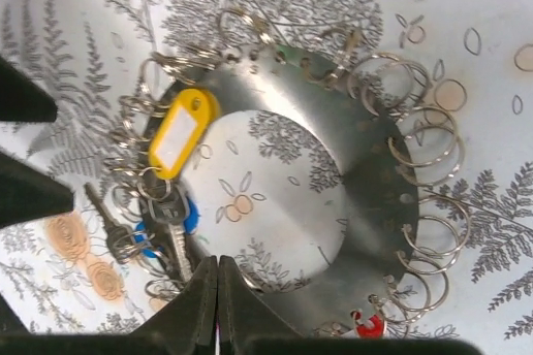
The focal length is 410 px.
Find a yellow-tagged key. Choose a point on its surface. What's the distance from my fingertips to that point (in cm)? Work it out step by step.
Where the fingertips would meet: at (218, 265), depth ~ 14.9 cm
Yellow-tagged key: at (177, 131), depth ~ 19.6 cm
Ahead = object depth - fingertip depth = 19.6 - 14.9 = 4.7 cm
Right of the fingertips ~ -2.0 cm
Down from the fingertips ~ -5.8 cm
Total distance = sqrt(ahead**2 + right**2 + down**2) = sqrt(4.7**2 + (-2.0)**2 + (-5.8)**2) = 7.7 cm
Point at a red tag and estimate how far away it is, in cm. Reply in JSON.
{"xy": [367, 324], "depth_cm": 18.2}
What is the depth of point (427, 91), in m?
0.145
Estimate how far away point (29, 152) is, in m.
0.261
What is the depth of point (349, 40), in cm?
15.2
